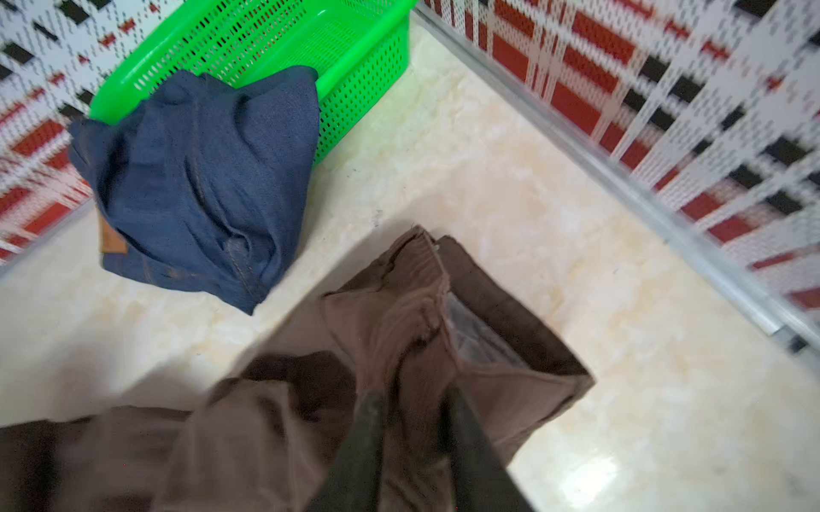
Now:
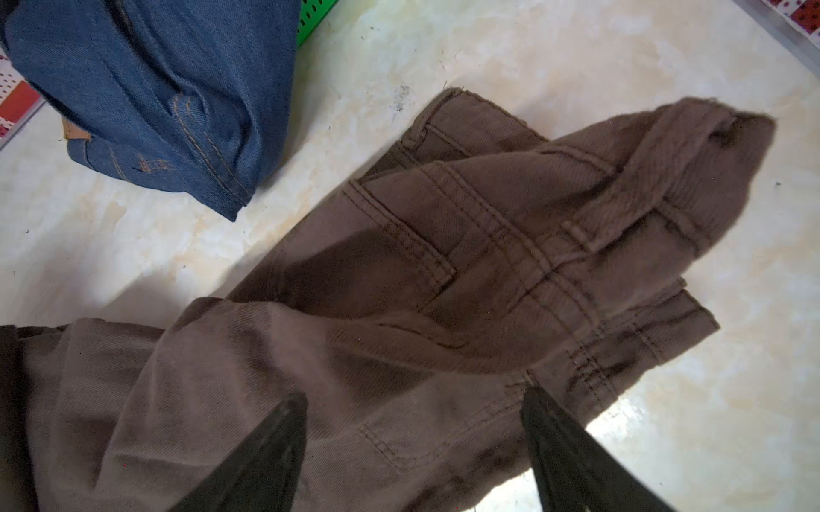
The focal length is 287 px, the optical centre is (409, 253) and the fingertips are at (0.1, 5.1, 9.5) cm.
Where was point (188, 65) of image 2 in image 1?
[239, 219]
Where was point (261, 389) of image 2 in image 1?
[274, 447]
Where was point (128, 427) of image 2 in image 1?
[171, 488]
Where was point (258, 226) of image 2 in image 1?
[267, 316]
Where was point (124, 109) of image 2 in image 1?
[187, 245]
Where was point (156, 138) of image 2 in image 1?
[208, 264]
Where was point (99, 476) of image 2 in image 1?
out of view
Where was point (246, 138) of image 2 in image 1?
[271, 259]
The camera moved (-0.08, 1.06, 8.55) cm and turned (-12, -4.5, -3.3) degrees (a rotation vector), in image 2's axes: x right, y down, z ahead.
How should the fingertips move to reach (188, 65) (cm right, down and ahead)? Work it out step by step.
Same point in image 1: (239, 219)
Lens distortion: small, but non-square pixels can throw off triangulation
Depth by eye ≈ 15.6 cm
Right of the camera ≈ -12.0 cm
Down from the camera ≈ -9.5 cm
From the fingertips = (right, down, depth) - fingertips = (-12.0, -9.5, 15.6) - (0.1, 5.1, 9.5) = (-12.1, -14.6, 6.1) cm
Is that point where the fingertips would close? no
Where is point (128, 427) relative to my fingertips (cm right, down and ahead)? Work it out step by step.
Same point in image 1: (171, 488)
Lens distortion: small
With the camera's turn undone = (171, 488) rotated by (12, 4.5, 3.3) degrees = (223, 381)
Disparity in x = 223 - 128 = 95 px
Pixels from centre = 223 - 409 = -186 px
Depth = (focal length × move right - pixels from centre × move ahead) / disparity = (287 × (-0.08) - (-186) × 8.55) / 95 = (-22.96 - (-1590.3)) / 95 = 1567.34 / 95 = 16.5 cm
Right of the camera ≈ -16.2 cm
Down from the camera ≈ 9.4 cm
From the fingertips = (right, down, depth) - fingertips = (-16.2, 9.4, 16.5) - (0.1, 5.1, 9.5) = (-16.3, 4.3, 7.0) cm
Is that point where the fingertips would close? no
